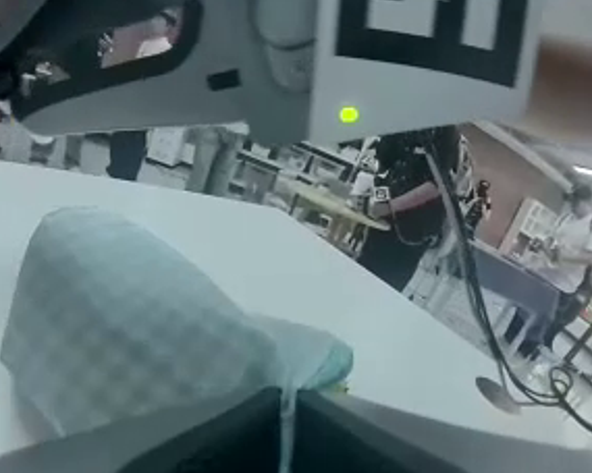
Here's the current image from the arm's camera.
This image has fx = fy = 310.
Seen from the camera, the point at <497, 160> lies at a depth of 179.0 inches.
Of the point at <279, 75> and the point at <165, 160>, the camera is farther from the point at <165, 160>.
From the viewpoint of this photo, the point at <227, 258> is 13.7 inches away.
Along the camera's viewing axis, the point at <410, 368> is 11.0 inches out.
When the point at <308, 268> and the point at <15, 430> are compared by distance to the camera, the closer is the point at <15, 430>.
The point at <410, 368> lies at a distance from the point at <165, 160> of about 161.8 inches.
